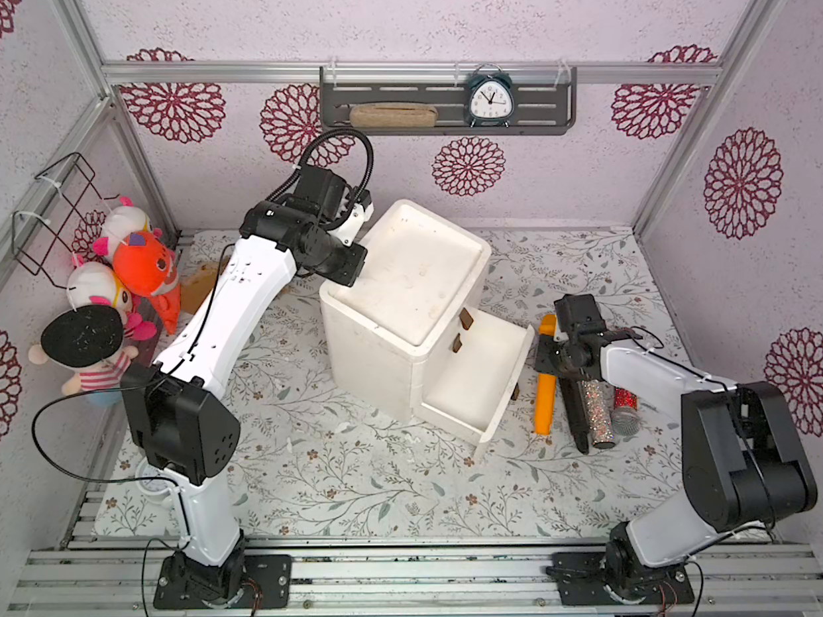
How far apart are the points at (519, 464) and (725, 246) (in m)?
0.603
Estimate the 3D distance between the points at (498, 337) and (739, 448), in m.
0.519
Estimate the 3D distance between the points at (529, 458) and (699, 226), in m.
0.636
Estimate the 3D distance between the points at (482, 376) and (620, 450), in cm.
27.8
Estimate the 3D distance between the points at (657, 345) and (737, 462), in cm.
61.6
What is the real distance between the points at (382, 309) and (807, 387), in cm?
69.8
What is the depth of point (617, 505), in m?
0.831
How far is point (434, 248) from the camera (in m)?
0.894
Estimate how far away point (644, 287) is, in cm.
113.4
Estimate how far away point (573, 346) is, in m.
0.721
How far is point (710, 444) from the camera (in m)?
0.468
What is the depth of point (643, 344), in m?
0.654
